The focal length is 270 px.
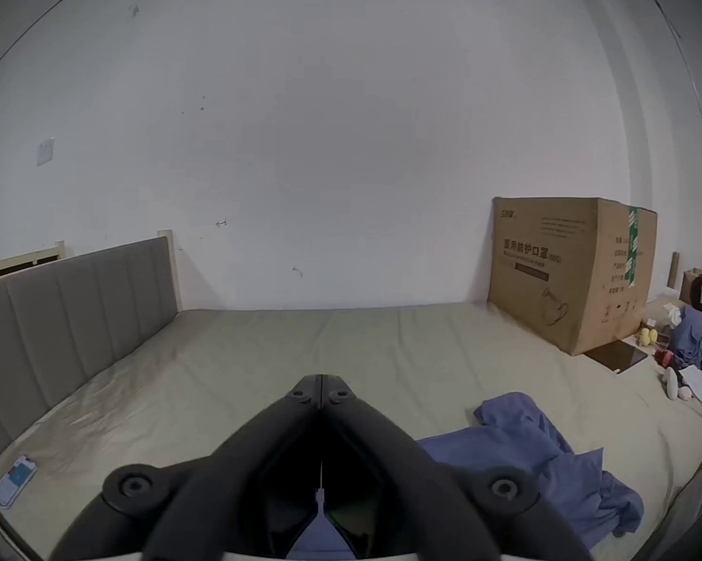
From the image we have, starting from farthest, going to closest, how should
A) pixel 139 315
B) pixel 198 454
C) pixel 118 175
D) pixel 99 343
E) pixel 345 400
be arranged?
pixel 118 175
pixel 139 315
pixel 99 343
pixel 198 454
pixel 345 400

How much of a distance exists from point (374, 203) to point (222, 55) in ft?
3.334

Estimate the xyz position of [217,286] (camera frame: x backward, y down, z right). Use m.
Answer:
(-1.122, 0.034, -0.605)

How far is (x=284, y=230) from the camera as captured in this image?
109.1 centimetres

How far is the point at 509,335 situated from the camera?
2.816 feet

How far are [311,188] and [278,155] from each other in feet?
0.653

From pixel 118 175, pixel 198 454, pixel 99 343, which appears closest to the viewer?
pixel 198 454

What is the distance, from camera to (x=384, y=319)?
105.3 centimetres

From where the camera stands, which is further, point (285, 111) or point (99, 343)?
point (285, 111)

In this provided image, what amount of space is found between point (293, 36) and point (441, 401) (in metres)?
1.487

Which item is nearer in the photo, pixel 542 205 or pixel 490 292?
pixel 542 205

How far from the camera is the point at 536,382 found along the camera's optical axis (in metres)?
0.588

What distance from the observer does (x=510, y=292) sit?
3.510ft

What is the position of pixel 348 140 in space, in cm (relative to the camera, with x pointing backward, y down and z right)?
(-101.8, -58.1, -0.2)

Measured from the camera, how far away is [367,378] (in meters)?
0.675

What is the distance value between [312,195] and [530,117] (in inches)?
48.46

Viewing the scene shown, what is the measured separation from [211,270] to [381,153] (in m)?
0.917

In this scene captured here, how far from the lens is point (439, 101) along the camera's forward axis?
1.001m

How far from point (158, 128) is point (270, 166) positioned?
626 millimetres

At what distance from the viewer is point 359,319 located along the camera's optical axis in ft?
3.443

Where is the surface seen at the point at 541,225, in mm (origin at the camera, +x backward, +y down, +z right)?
(-840, -191, 721)

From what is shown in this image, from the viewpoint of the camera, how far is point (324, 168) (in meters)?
1.039
